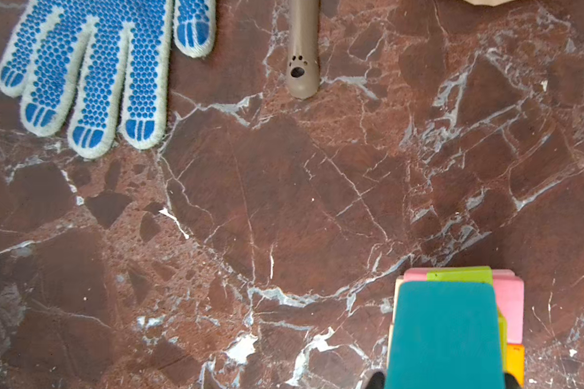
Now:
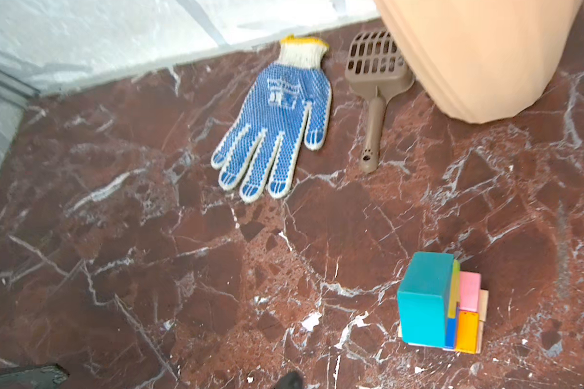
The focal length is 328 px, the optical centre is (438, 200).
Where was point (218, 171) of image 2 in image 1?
[18, 102]
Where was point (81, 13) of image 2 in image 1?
out of view
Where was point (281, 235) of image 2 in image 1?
[164, 213]
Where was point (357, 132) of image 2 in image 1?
[273, 23]
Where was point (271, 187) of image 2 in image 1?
[128, 130]
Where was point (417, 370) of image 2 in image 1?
out of view
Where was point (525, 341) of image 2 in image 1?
[573, 352]
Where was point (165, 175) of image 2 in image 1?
out of view
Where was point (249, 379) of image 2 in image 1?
out of view
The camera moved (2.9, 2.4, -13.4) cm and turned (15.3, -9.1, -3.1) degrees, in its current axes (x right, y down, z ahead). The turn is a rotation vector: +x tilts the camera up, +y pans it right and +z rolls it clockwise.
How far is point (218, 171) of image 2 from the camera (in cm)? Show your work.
Same point in image 1: (18, 102)
Lens distortion: small
With the camera's turn undone = (18, 102) rotated by (-15.3, 9.1, 3.1) degrees = (149, 184)
Shift in x = 149 - 218 = -69 px
Pixels from centre = 149 - 438 = -289 px
Depth = (focal length * move right - pixels from centre * move ahead) / shift = (328 * 2.9 - (-289) * (-13.4)) / (-69) = (951.2 - 3872.6) / (-69) = -2921.4 / (-69) = 42.3 cm
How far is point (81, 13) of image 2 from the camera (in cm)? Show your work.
Same point in image 1: out of view, so can't triangulate
Estimated depth ~ 46.5 cm
